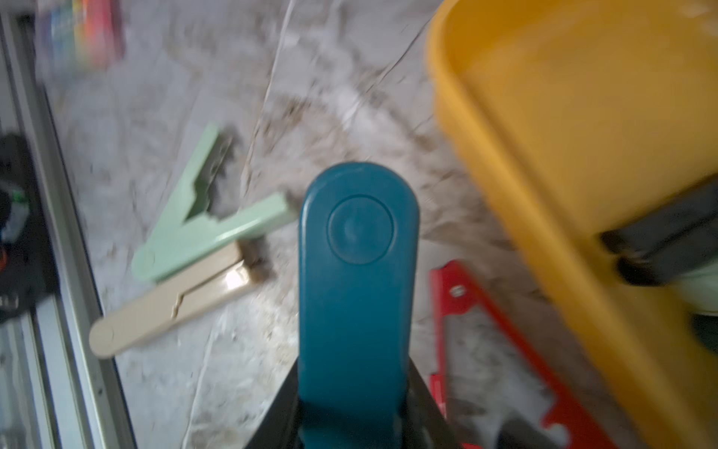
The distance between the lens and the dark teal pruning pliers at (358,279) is 6.6 cm.
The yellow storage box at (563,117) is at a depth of 20.7 cm.
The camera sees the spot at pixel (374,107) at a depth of 23.9 cm.
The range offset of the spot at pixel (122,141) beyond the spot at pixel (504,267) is 8.2 cm.
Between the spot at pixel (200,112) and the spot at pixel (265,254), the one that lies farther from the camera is the spot at pixel (200,112).
